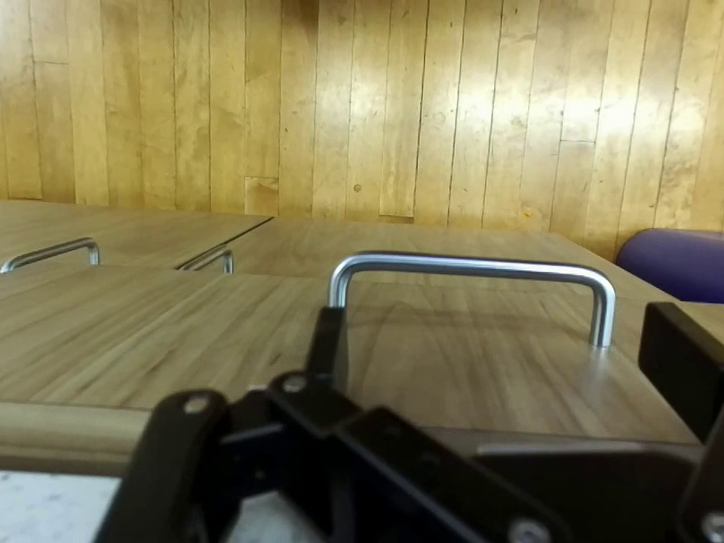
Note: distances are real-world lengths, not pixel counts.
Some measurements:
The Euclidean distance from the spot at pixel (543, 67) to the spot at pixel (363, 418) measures 89 centimetres.
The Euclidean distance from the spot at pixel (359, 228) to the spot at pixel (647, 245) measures 44 centimetres.
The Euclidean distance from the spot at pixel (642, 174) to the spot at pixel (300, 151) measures 57 centimetres.
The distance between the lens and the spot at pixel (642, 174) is 88 centimetres.
